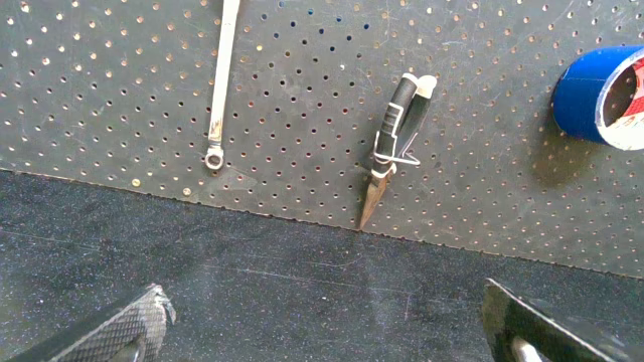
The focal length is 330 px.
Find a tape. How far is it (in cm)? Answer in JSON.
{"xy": [603, 84], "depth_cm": 27.6}
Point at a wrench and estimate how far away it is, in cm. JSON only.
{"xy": [219, 80], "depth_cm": 30.0}
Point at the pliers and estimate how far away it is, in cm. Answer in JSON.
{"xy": [394, 142], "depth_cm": 30.7}
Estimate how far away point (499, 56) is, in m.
0.310
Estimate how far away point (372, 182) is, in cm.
33.2
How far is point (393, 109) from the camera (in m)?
0.296
